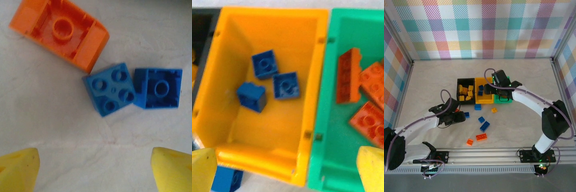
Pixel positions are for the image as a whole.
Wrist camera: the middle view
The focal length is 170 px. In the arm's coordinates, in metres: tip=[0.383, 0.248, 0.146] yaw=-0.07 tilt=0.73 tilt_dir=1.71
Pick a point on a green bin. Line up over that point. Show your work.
Green bin: at (371, 27)
Going straight down, the gripper lands at: (297, 148)
Error right in the image ≈ 0.075 m
Error up in the image ≈ 0.113 m
Image right, in the arm's axes = (cos(yaw), sin(yaw)) = (cos(-0.07), sin(-0.07)) = (0.998, -0.070)
Image up, in the arm's axes = (-sin(yaw), cos(yaw)) = (0.070, 0.998)
Move = error right * image right + error up * image up = 0.075 * (0.998, -0.070) + 0.113 * (0.070, 0.998) = (0.083, 0.108) m
New position = tip + move = (0.383, 0.248) + (0.083, 0.108) = (0.466, 0.356) m
Distance to move = sqrt(0.083^2 + 0.108^2) = 0.136 m
Lined up to begin with (within 0.02 m)? 0.136 >= 0.02, so no
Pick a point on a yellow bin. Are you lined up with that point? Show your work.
Yellow bin: at (273, 23)
Going straight down, the gripper lands at: (297, 148)
Error right in the image ≈ -0.025 m
Error up in the image ≈ 0.134 m
Image right, in the arm's axes = (cos(yaw), sin(yaw)) = (cos(-0.07), sin(-0.07)) = (0.998, -0.070)
Image up, in the arm's axes = (-sin(yaw), cos(yaw)) = (0.070, 0.998)
Move = error right * image right + error up * image up = -0.025 * (0.998, -0.070) + 0.134 * (0.070, 0.998) = (-0.016, 0.135) m
New position = tip + move = (0.383, 0.248) + (-0.016, 0.135) = (0.367, 0.383) m
Distance to move = sqrt((-0.016)^2 + 0.135^2) = 0.136 m
Lined up (within 0.02 m)? 0.136 >= 0.02, so no
